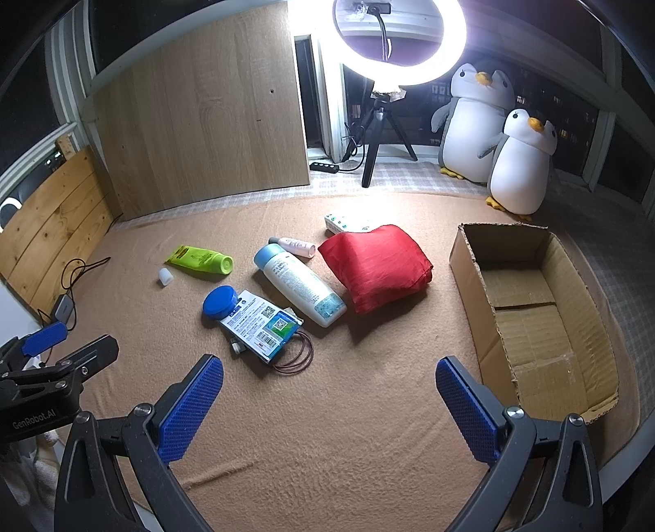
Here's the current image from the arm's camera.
[INFO] the printed packet at x=262, y=323 z distance from camera: 26.9 centimeters
[INFO] the tripod at x=381, y=123 z distance from camera: 40.4 centimeters
[INFO] the blue round lid at x=220, y=302 depth from viewpoint: 29.6 centimeters
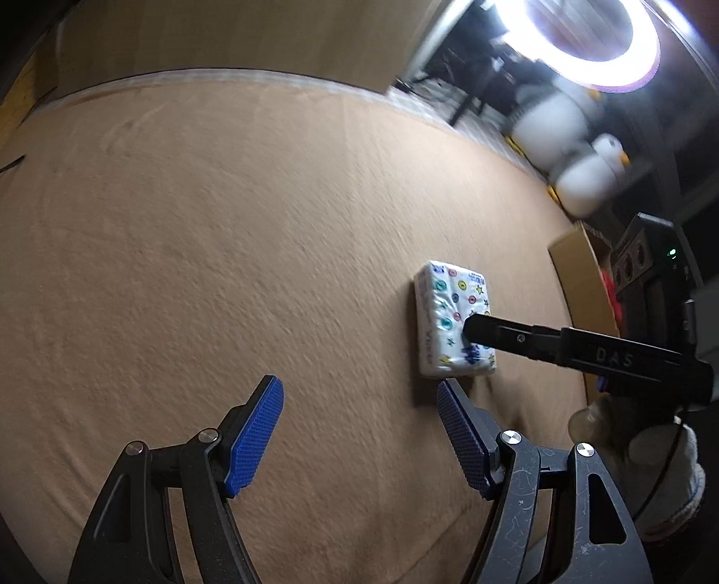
[INFO] the spot at x=177, y=246 z distance from camera: 14.0 centimeters
[INFO] the spot at x=519, y=131 z distance from camera: 41.2 centimeters
[INFO] the cardboard box at x=579, y=279 depth from viewpoint: 26.8 centimeters
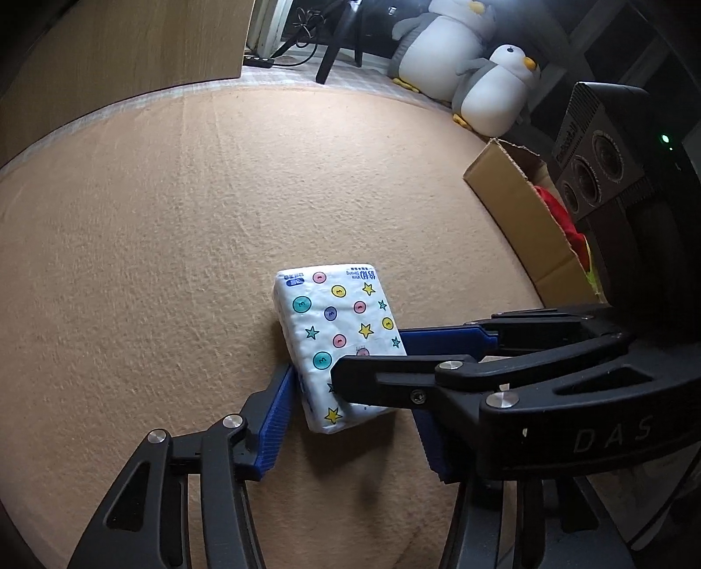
[INFO] the tissue pack at x=336, y=345 z distance from camera: 11.3 centimeters
[INFO] the spot at x=317, y=431 z distance from camera: 10.3 centimeters
[INFO] the spot at x=299, y=142 depth from viewpoint: 20.6 centimeters
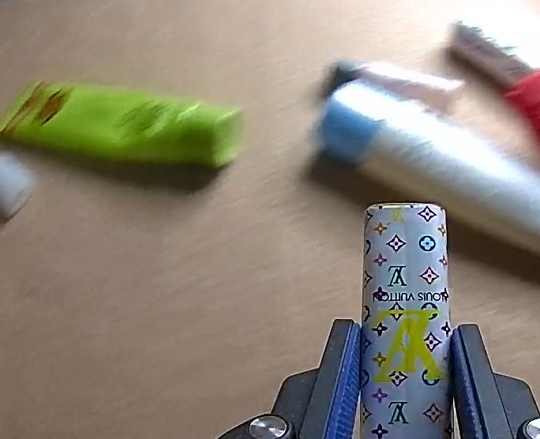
[INFO] the pink bottle at x=403, y=80 z distance from camera: 24.7 centimeters
[INFO] the green tube at x=119, y=128 z distance from camera: 24.2 centimeters
[INFO] the small white cap at x=6, y=183 depth from viewpoint: 23.1 centimeters
